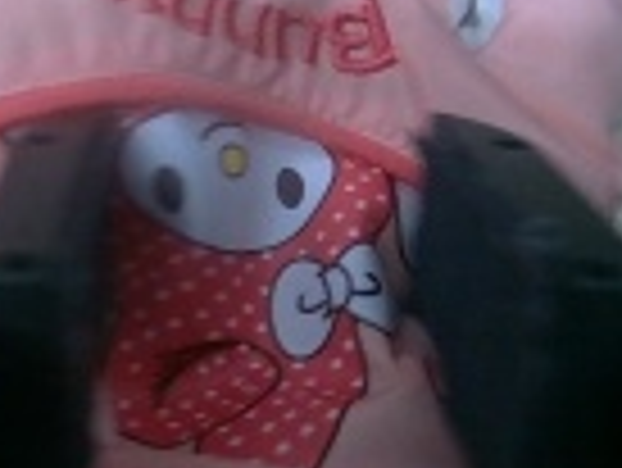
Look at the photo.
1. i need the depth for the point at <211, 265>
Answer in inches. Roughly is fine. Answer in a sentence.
Measured from the camera, the point at <211, 265> is 4 inches away.
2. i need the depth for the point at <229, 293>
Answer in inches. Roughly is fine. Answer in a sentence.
Measured from the camera, the point at <229, 293> is 4 inches away.
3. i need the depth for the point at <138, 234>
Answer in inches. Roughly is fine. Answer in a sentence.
Measured from the camera, the point at <138, 234> is 4 inches away.
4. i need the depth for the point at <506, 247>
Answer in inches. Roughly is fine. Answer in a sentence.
Measured from the camera, the point at <506, 247> is 3 inches away.
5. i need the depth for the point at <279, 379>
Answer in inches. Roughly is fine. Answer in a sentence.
Measured from the camera, the point at <279, 379> is 4 inches away.
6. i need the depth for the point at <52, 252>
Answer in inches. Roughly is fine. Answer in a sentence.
Measured from the camera, the point at <52, 252> is 3 inches away.
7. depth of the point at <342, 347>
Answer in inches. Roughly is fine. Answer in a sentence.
In camera coordinates, the point at <342, 347> has a depth of 4 inches.
